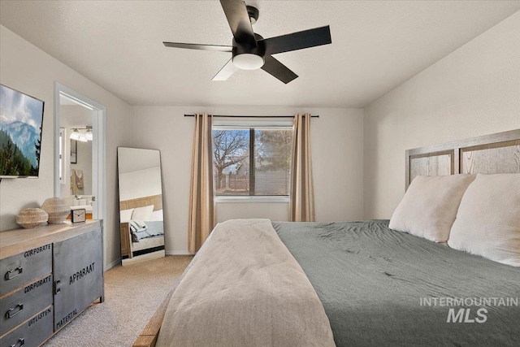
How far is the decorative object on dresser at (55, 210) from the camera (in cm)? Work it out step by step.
Opposite edges: (40, 208), (70, 208)
Physical span ≈ 26.8 cm
Apparent span = 70 − 40 = 30 px
Focal length ≈ 270 px
Depth = focal length × physical span ÷ apparent span = 270 × 26.8 ÷ 30 = 241.2 cm
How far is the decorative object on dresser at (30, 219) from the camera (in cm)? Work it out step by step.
Opposite edges: (15, 219), (48, 217)
Physical span ≈ 26.7 cm
Apparent span = √((48 − 15)² + (219 − 217)²) = 33 px
Depth = focal length × physical span ÷ apparent span = 270 × 26.7 ÷ 33 = 218.5 cm
